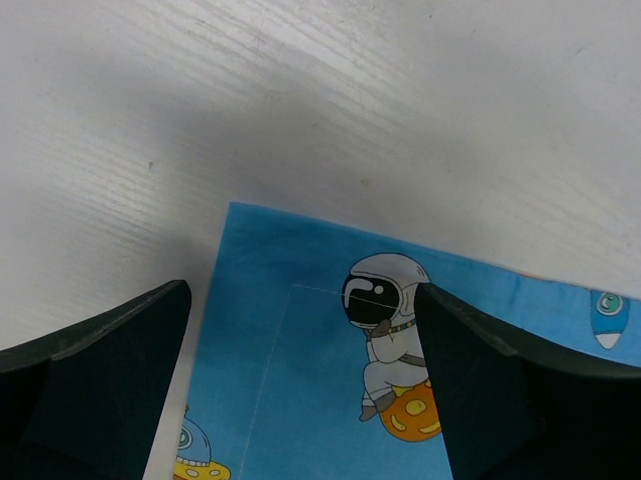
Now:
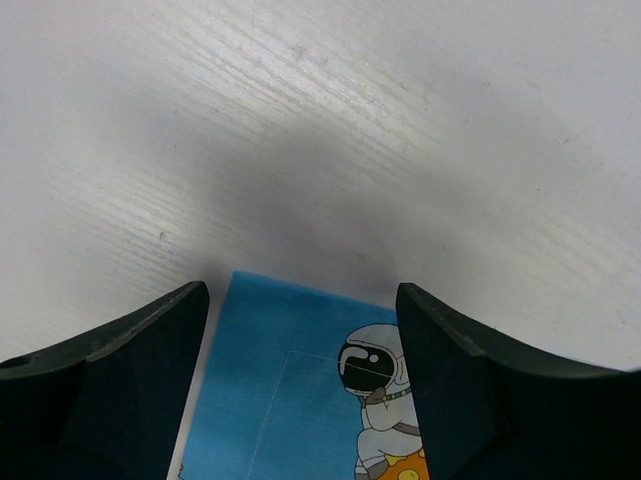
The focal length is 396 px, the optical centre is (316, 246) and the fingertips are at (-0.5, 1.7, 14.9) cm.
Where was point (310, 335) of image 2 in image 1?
[313, 267]
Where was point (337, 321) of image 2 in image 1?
[341, 251]
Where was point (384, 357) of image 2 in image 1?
[389, 288]
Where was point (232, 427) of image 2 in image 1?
[236, 366]
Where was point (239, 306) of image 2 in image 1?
[237, 238]
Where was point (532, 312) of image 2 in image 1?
[539, 237]
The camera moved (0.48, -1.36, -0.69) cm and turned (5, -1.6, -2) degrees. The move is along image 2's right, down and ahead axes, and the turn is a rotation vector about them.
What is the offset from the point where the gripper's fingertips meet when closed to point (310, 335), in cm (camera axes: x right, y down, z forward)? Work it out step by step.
Match in image 1: (313, 267)
Lens distortion: small
Without the rotation = (313, 267) rotated by (-5, 1.6, 2) degrees = (323, 302)
Parallax in y = 302 - 335 = -33 px
Pixels from centre = 302 - 246 = 56 px
Depth = (focal length · move down - pixels from centre · move ahead) / parallax = (396 · (-1.36) - 56 · (-0.69)) / (-33) = (-538.56 - (-38.64)) / (-33) = -499.92 / (-33) = 15.1 cm
Right of the camera = (x - centre x) · depth / focal length = (310 - 316) · 15.1 / 396 = -0.2 cm
Down from the camera = (y - centre y) · depth / focal length = (335 - 246) · 15.1 / 396 = 3.4 cm
From the fingertips = (right, down, depth) - fingertips = (-0.2, 3.4, 15.1) - (-0.5, 1.7, 14.9) = (0.3, 1.7, 0.2) cm
Is that point where the fingertips would close? maybe
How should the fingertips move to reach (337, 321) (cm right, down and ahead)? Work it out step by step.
Match in image 1: (341, 251)
Lens distortion: small
Without the rotation = (341, 251) rotated by (-5, 1.6, 2) degrees = (351, 287)
Parallax in y = 287 - 321 = -34 px
Pixels from centre = 287 - 246 = 41 px
Depth = (focal length · move down - pixels from centre · move ahead) / parallax = (396 · (-1.36) - 41 · (-0.69)) / (-34) = (-538.56 - (-28.29)) / (-34) = -510.27 / (-34) = 15.0 cm
Right of the camera = (x - centre x) · depth / focal length = (337 - 316) · 15.0 / 396 = 0.8 cm
Down from the camera = (y - centre y) · depth / focal length = (321 - 246) · 15.0 / 396 = 2.8 cm
From the fingertips = (right, down, depth) - fingertips = (0.8, 2.8, 15.0) - (-0.5, 1.7, 14.9) = (1.3, 1.1, 0.1) cm
Is that point where the fingertips would close? yes
